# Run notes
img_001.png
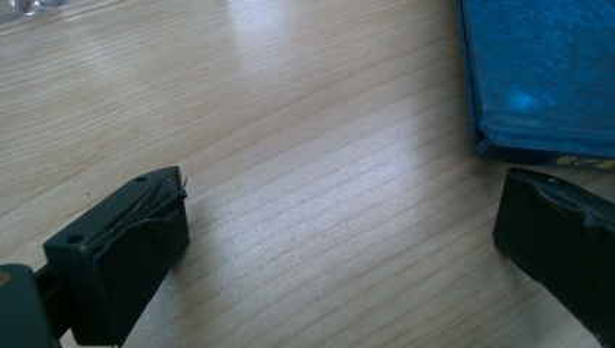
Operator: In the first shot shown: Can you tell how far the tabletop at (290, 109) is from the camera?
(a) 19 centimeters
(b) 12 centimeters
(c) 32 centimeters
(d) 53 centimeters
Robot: b
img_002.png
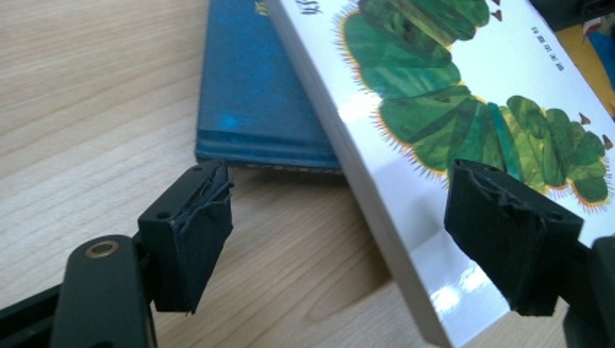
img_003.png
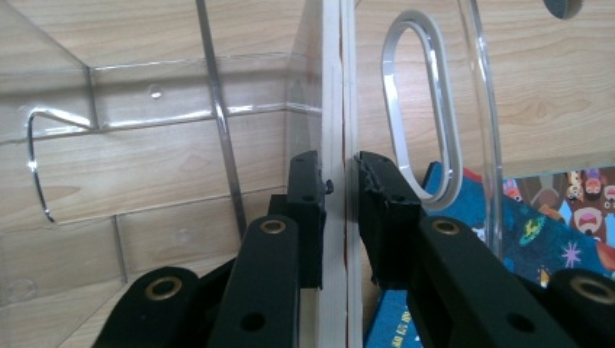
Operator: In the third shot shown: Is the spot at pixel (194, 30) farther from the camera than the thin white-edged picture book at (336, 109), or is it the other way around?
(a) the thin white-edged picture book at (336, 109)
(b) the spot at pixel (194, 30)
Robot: b
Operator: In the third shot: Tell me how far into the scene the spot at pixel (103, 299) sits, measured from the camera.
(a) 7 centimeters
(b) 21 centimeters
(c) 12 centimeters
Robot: b
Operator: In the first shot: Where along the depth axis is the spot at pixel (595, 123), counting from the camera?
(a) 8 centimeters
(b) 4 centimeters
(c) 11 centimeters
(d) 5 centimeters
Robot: a
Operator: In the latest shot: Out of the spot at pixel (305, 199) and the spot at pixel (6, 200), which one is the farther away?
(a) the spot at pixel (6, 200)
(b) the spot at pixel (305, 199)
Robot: a
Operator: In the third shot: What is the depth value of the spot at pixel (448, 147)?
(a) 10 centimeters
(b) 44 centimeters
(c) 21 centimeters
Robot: a
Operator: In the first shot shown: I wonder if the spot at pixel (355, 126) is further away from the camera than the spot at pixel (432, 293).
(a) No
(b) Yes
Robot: b
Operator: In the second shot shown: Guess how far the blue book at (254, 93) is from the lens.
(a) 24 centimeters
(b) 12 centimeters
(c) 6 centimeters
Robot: b
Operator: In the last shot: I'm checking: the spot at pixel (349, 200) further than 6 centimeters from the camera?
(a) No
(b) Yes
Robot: b
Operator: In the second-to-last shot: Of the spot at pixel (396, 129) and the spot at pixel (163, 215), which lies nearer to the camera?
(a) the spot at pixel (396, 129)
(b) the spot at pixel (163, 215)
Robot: b
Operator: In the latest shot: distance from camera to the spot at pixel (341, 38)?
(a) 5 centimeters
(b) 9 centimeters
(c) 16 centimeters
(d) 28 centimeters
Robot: b
